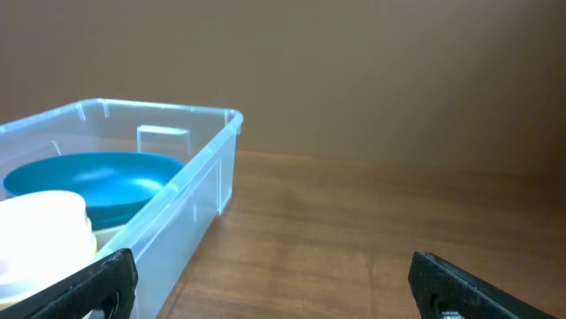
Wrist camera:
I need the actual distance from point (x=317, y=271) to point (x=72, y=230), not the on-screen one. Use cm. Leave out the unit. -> 24.7
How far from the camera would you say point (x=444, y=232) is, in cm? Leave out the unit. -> 41.1
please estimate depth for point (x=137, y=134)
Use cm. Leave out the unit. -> 47.0
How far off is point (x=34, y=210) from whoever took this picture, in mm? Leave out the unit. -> 208
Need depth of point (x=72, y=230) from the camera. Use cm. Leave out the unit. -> 19.8
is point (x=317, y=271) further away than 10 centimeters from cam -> yes
